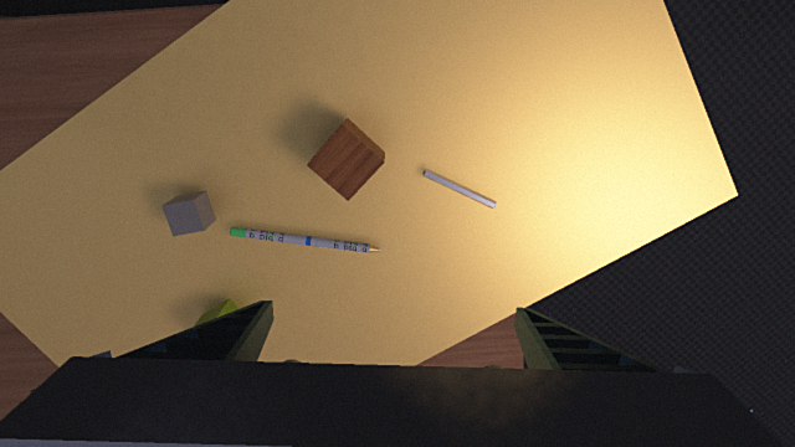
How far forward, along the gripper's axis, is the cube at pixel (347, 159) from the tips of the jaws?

approximately 229 mm

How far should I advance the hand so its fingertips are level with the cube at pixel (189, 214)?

approximately 240 mm

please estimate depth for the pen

approximately 404 mm

